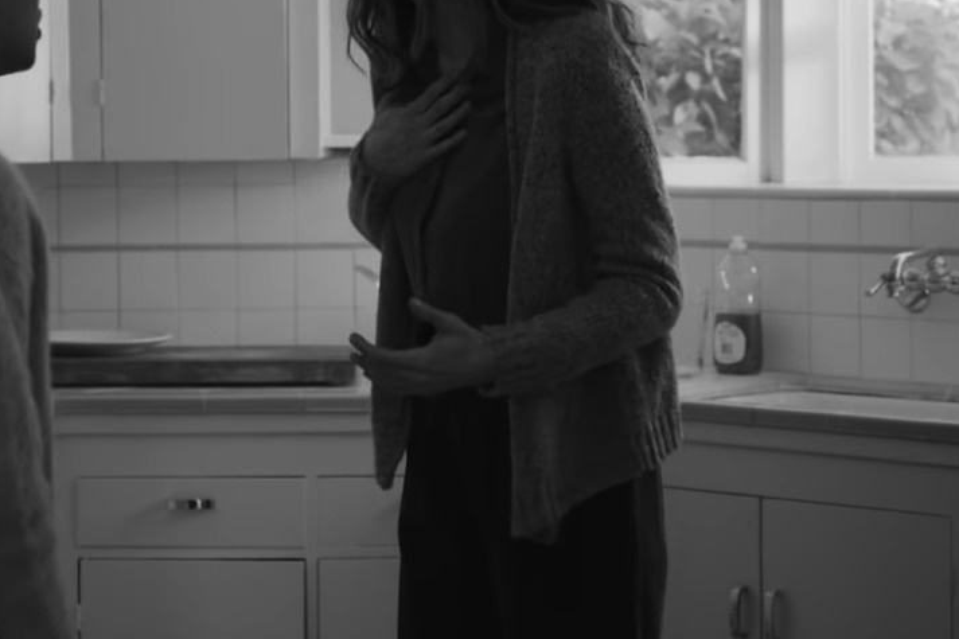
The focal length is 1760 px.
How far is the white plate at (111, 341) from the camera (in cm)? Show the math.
Endpoints: (49, 343), (169, 343)
Actual span ≈ 21.0 cm
Span in pixels = 169 − 49 = 120 px
Distance = focal length × actual span / span in pixels = 1760 × 21.0 / 120 = 308.0 cm
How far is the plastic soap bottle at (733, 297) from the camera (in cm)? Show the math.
Endpoints: (734, 235), (734, 375)
Actual span ≈ 25.5 cm
Span in pixels = 375 − 235 = 140 px
Distance = focal length × actual span / span in pixels = 1760 × 25.5 / 140 = 320.6 cm
